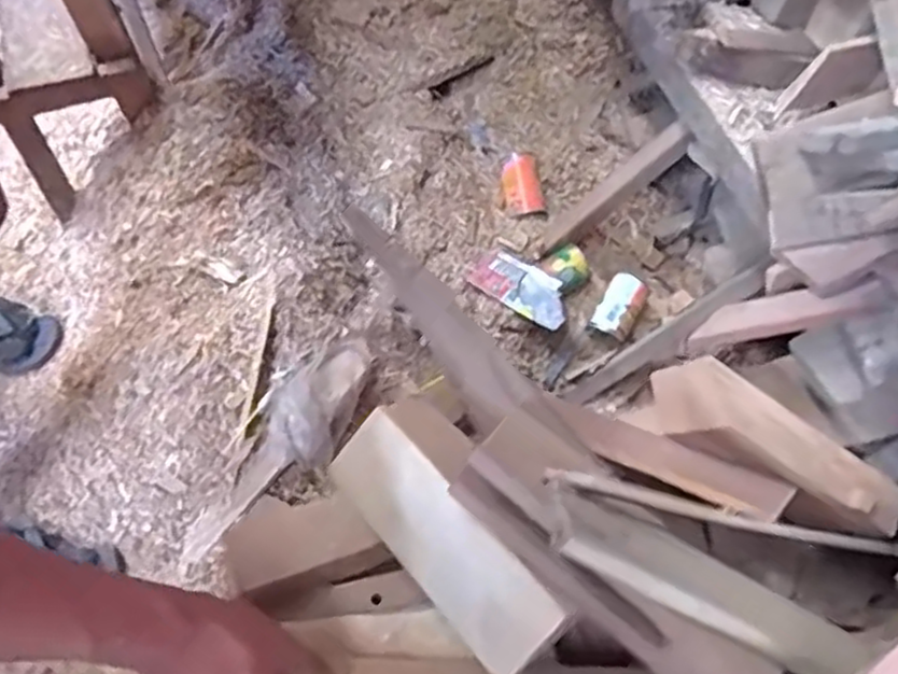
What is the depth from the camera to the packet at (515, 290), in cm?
98.8
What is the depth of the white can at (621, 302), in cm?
99.3
